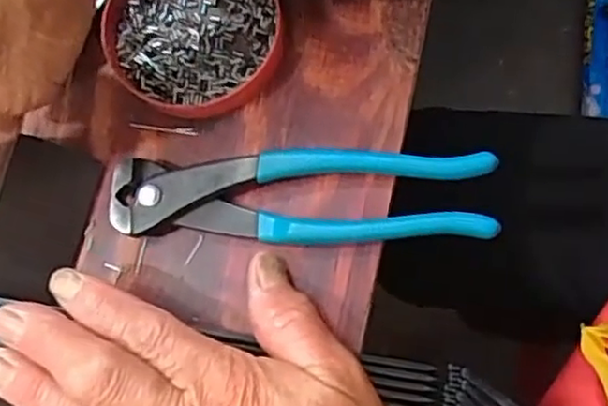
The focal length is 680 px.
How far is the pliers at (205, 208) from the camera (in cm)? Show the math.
Edge pixels: (108, 220), (498, 223)
Real span across the view ≈ 17.0 cm
Span in pixels = √((498 - 108)² + (223 - 220)²) = 390 px
Depth = focal length · real span / span in pixels = 680 · 17.0 / 390 = 29.6 cm
